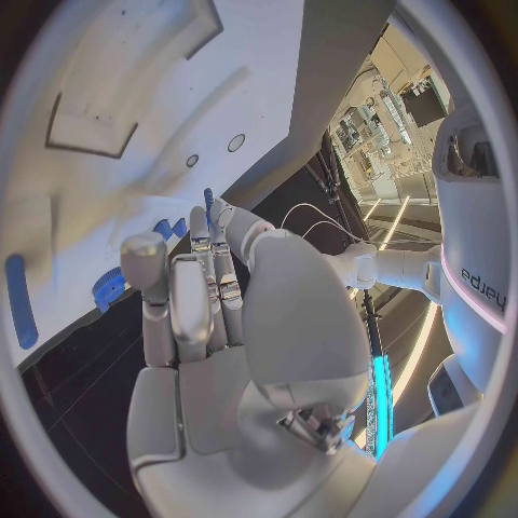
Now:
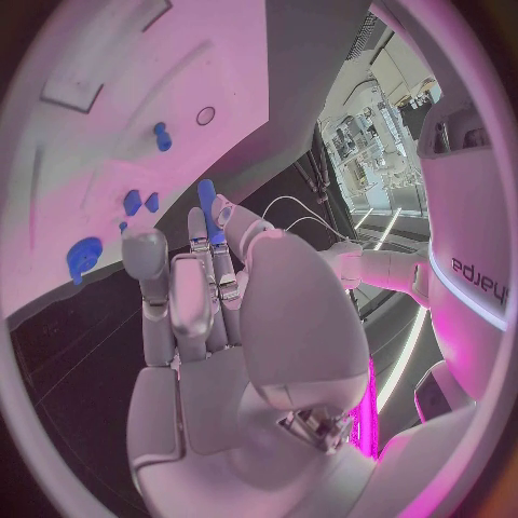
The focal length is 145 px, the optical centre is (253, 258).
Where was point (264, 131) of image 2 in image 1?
[283, 143]
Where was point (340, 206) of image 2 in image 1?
[351, 204]
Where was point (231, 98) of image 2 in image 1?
[259, 123]
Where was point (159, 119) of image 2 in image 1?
[192, 152]
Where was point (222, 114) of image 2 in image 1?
[250, 138]
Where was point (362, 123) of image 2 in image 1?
[365, 113]
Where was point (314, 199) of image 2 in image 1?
[326, 200]
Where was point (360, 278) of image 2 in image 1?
[376, 279]
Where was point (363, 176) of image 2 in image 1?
[369, 167]
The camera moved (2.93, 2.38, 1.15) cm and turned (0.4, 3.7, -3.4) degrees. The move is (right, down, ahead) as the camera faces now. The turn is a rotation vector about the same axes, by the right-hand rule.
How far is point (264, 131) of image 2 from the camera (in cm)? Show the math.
Same point in image 1: (283, 143)
Lens distortion: too large to triangulate
Depth by eye ≈ 23.0 cm
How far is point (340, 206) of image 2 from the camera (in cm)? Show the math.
Same point in image 1: (351, 204)
Lens distortion: too large to triangulate
Depth by eye ≈ 135.8 cm
